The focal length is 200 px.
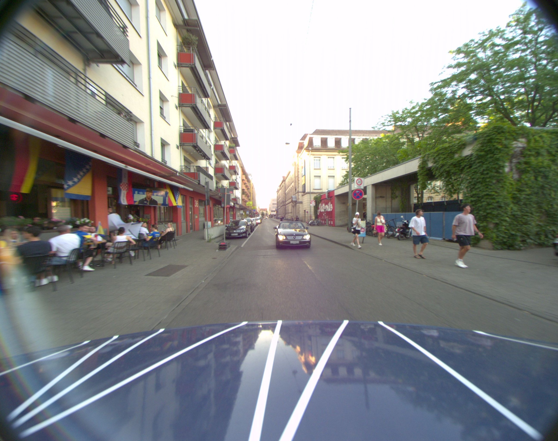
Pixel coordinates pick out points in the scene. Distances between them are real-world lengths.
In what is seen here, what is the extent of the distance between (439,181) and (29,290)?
15210 mm

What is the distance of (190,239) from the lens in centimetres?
1315

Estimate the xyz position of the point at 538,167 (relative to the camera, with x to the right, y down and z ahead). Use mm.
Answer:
(10575, -2260, 8010)

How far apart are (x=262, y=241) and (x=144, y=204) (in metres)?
7.29

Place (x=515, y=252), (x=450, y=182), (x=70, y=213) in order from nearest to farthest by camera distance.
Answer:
1. (x=70, y=213)
2. (x=515, y=252)
3. (x=450, y=182)

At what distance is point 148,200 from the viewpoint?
9.91 metres

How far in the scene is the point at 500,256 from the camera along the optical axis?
761 centimetres

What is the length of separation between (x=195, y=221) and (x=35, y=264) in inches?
546

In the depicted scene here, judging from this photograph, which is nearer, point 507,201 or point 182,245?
point 507,201

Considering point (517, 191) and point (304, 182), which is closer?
point (517, 191)

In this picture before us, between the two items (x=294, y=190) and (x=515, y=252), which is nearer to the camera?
(x=515, y=252)

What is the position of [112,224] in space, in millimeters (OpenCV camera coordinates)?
(-6902, 85, 8056)

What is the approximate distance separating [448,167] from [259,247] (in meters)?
10.4

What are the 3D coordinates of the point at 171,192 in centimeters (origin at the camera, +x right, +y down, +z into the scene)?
(-715, -196, 1294)

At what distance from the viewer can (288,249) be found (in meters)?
10.1

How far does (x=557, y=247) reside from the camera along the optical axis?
18.4ft

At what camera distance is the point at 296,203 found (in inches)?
2098

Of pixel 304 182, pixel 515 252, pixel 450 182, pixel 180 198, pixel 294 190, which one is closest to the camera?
pixel 515 252

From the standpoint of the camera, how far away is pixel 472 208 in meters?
8.69

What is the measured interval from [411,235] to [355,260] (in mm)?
2170

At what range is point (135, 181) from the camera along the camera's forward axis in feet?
31.4

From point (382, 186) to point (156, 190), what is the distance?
16606 mm

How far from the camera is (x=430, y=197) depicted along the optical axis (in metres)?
49.3
